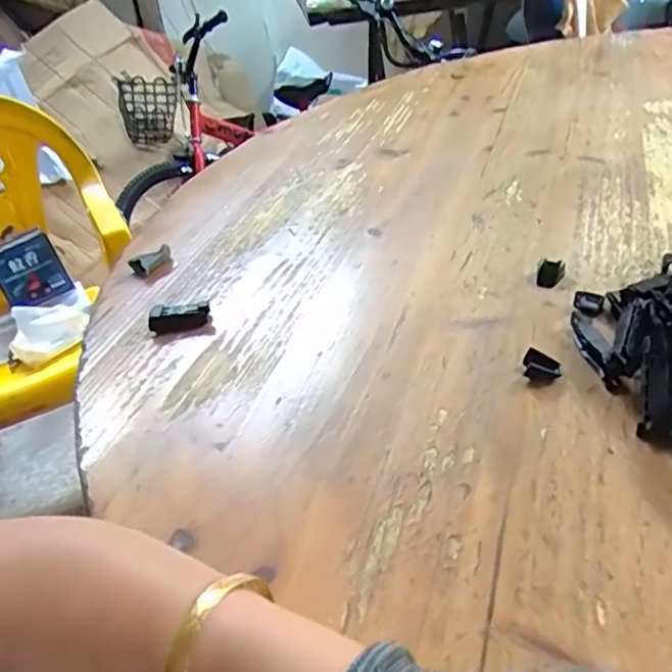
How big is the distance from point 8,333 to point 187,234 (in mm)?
1020

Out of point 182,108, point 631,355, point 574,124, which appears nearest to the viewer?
point 631,355

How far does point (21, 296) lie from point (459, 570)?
1441 mm

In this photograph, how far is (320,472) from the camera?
1.181 feet

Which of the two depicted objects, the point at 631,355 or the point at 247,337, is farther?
the point at 247,337

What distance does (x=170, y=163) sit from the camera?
86.65 inches

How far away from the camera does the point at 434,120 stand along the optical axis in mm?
819

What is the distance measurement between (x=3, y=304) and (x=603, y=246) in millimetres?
1415

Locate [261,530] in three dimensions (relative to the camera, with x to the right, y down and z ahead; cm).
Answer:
(-3.9, 10.2, 33.4)

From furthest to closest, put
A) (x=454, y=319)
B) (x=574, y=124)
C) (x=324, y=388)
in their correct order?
1. (x=574, y=124)
2. (x=454, y=319)
3. (x=324, y=388)

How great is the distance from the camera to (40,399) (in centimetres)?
120.0

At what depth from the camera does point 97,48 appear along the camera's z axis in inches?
99.23

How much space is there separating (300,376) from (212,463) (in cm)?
8.6

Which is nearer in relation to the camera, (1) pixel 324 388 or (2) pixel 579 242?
(1) pixel 324 388

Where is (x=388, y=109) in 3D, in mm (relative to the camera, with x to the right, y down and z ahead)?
(73, -313, 883)

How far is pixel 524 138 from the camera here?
714 mm

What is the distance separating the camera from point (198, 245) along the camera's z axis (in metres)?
0.606

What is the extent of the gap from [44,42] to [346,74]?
118.1cm

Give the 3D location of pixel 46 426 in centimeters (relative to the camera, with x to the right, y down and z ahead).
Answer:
(-79.4, 24.8, 175.0)

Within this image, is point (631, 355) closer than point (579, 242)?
Yes

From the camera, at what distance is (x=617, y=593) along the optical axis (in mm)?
280

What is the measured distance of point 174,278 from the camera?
570 millimetres
